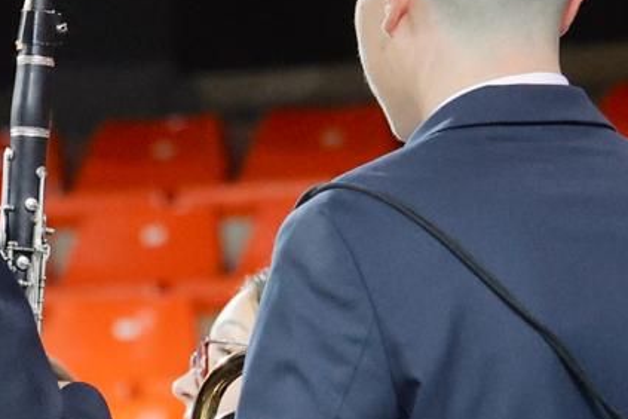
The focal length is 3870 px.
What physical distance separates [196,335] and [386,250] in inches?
392

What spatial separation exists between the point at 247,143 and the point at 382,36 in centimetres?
1402

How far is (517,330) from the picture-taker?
3917 millimetres

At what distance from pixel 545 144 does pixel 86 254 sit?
465 inches

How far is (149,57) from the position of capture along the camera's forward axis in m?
18.2

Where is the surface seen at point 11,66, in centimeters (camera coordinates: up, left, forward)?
(70, 148, 1882)

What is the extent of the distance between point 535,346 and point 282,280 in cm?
28

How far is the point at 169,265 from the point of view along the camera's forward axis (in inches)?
600

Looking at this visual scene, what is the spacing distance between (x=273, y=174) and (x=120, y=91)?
2.26 m

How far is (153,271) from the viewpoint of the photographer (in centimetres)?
1532

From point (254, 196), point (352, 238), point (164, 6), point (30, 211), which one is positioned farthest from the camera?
point (164, 6)

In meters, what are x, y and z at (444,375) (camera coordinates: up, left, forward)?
(-0.17, -0.13, 3.91)

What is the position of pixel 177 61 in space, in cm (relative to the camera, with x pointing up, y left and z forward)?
(69, 64, 1806)

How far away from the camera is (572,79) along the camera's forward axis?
16901 mm

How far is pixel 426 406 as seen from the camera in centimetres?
391

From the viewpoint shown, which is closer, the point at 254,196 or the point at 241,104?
the point at 254,196

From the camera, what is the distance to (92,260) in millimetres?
15853

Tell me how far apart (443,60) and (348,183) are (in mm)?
271

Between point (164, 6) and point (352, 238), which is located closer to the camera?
point (352, 238)

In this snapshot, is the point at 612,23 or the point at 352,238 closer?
the point at 352,238

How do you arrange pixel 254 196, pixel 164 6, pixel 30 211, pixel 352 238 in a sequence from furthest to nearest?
pixel 164 6
pixel 254 196
pixel 30 211
pixel 352 238

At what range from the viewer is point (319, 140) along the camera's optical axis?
16441 mm

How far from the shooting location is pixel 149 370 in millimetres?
13660
